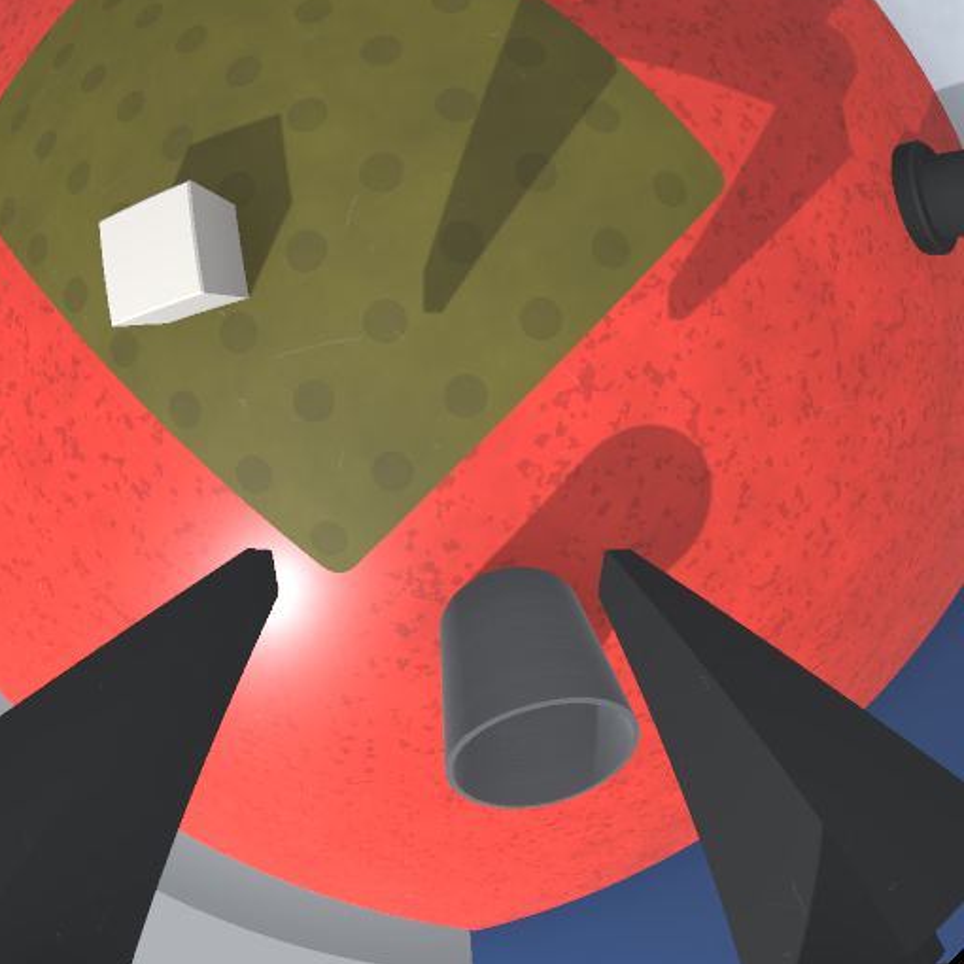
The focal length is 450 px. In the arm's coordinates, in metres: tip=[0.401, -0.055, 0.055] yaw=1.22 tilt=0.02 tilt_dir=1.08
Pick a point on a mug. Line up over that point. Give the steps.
Mug: pixel (520, 668)
Going straight down, the gripper lands at: (434, 472)
Offset right in the image ≈ 0.032 m
Offset up in the image ≈ -0.054 m
Image right, in the arm's axes = (cos(yaw), sin(yaw)) = (cos(1.22), sin(1.22)) = (0.344, 0.939)
Image up, in the arm's axes = (-sin(yaw), cos(yaw)) = (-0.939, 0.344)
Move = offset right × image right + offset up × image up = 0.032 × (0.344, 0.939) + (-0.054) × (-0.939, 0.344) = (0.062, 0.011) m
Target = tip + move = (0.401, -0.055) + (0.062, 0.011) = (0.463, -0.044) m
Length of the move = √(0.062² + 0.011²) = 0.063 m
Lined up before the move (within 0.02 m)? 0.063 ≥ 0.02, so no
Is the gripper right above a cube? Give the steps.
Cube: pixel (172, 256)
Going straight down, the gripper lands at: (434, 472)
Offset right in the image ≈ -0.098 m
Offset up in the image ≈ 0.099 m
Image right, in the arm's axes = (cos(yaw), sin(yaw)) = (cos(1.22), sin(1.22)) = (0.344, 0.939)
Image up, in the arm's axes = (-sin(yaw), cos(yaw)) = (-0.939, 0.344)
Move = offset right × image right + offset up × image up = -0.098 × (0.344, 0.939) + 0.099 × (-0.939, 0.344) = (-0.127, -0.058) m
Target = tip + move = (0.401, -0.055) + (-0.127, -0.058) = (0.274, -0.113) m
Length of the move = √((-0.127)² + (-0.058)²) = 0.140 m
Lined up (within 0.02 m)? 0.140 ≥ 0.02, so no
